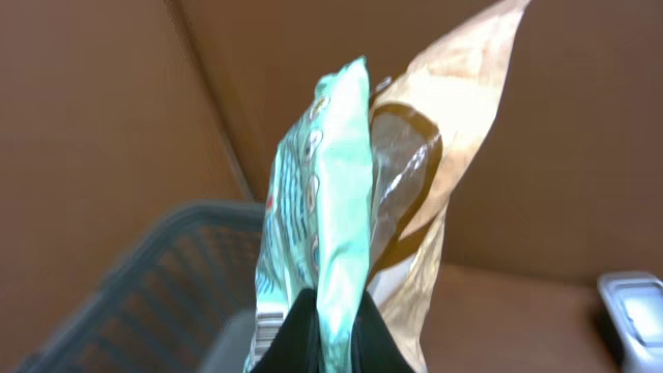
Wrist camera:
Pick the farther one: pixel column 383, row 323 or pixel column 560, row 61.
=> Pixel column 560, row 61.
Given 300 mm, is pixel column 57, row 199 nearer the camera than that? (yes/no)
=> No.
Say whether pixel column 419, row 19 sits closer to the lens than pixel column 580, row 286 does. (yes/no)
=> Yes.
